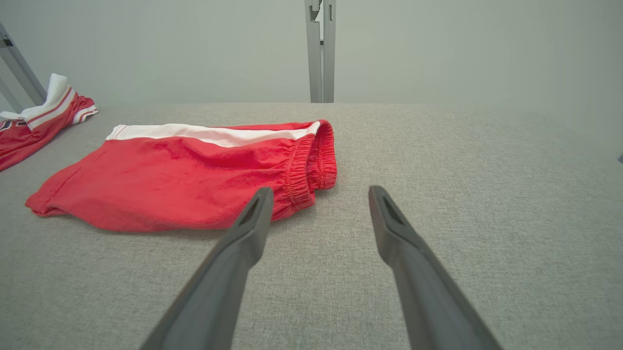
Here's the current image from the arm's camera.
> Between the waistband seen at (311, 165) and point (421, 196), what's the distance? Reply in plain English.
About 11.7 cm apart.
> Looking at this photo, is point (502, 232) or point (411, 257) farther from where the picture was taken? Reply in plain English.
Point (502, 232), by depth.
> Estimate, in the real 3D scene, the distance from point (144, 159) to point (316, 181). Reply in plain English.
They're about 21.2 cm apart.
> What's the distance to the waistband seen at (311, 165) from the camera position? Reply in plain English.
Estimated at 23.2 cm.
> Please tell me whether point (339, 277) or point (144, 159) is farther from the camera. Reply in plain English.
That would be point (144, 159).
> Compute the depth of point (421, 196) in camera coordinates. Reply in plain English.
It's roughly 24.5 cm from the lens.
